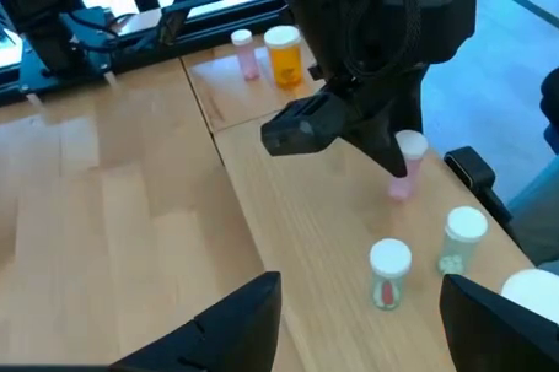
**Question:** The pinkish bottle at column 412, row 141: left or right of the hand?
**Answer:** right

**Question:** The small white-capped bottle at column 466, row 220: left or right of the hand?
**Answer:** right

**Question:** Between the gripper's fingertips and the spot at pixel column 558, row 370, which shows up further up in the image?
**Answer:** the gripper's fingertips

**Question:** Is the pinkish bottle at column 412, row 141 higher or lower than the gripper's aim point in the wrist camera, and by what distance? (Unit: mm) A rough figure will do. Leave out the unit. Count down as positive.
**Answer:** -11

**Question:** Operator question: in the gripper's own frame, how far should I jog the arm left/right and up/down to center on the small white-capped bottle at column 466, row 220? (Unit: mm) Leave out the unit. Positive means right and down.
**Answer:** 85, 34

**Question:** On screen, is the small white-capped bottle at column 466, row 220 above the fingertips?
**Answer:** yes

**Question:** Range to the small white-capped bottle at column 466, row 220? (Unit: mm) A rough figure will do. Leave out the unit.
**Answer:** 271

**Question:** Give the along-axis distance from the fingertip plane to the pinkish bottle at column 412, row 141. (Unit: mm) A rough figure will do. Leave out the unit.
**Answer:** 216

